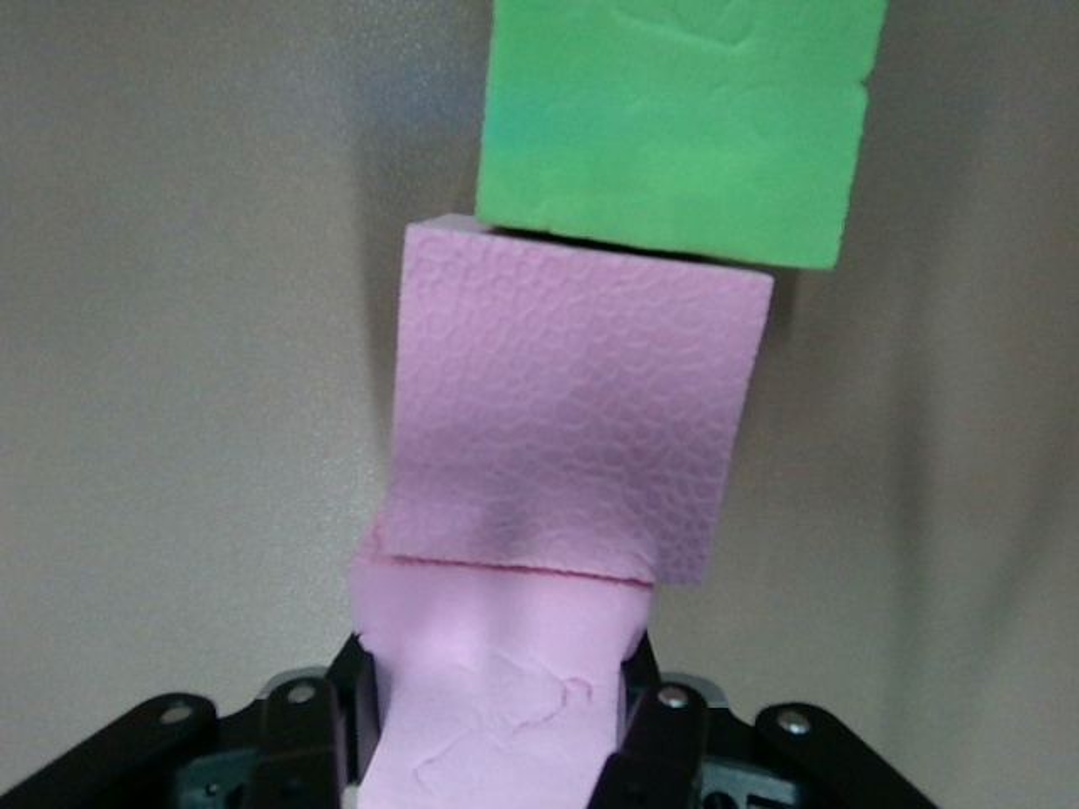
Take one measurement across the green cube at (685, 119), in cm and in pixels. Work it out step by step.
Physical span ≈ 5.8 cm
Opposite edges: (487, 101), (858, 135)
Span in the image = √((858 - 487)² + (135 - 101)²) = 373 px
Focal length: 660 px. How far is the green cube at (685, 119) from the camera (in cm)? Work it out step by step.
Depth = focal length × physical span / span in the image = 660 × 5.8 / 373 = 10.3 cm
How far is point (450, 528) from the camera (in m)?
0.12
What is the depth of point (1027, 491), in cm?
18.4
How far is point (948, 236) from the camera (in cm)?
16.3
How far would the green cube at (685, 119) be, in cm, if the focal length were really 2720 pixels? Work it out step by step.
Depth = focal length × physical span / span in the image = 2720 × 5.8 / 373 = 42.3 cm
